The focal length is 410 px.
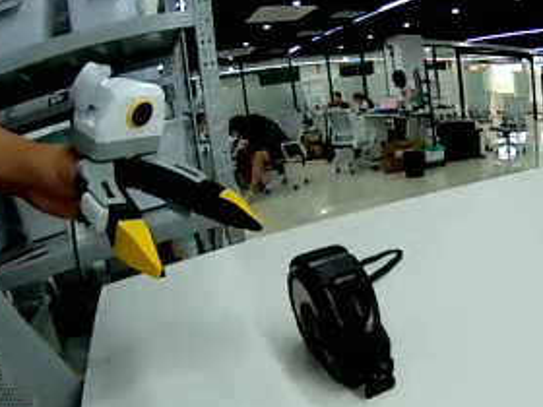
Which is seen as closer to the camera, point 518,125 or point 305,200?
point 305,200

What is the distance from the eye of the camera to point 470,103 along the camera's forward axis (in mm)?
5049

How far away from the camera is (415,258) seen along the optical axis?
454 mm

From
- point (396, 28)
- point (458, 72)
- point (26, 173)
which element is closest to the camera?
point (26, 173)

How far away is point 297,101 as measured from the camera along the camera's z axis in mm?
5712

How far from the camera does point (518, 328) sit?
27.6 cm

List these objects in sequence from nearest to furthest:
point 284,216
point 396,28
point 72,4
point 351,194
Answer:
point 72,4
point 284,216
point 351,194
point 396,28

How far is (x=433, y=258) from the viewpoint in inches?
17.50

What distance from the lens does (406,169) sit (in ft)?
14.649

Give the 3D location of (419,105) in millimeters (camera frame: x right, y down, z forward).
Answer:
(1937, -1365, 5180)

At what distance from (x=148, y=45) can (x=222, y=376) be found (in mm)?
1158

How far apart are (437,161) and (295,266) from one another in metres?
4.668

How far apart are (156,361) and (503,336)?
0.981 ft

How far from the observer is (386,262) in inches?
17.62

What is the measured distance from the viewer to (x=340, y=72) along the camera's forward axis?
5.633 metres

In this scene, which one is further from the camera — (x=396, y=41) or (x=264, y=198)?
(x=396, y=41)

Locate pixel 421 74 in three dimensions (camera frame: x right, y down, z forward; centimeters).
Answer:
(203.1, -187.7, 533.4)

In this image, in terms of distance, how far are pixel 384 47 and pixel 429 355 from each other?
6034mm

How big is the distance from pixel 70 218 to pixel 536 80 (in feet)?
19.908

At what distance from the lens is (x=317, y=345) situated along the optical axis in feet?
0.931

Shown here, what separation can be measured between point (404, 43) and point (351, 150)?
71.63 inches

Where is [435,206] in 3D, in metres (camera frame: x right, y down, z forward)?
(0.275, 0.001, 0.656)
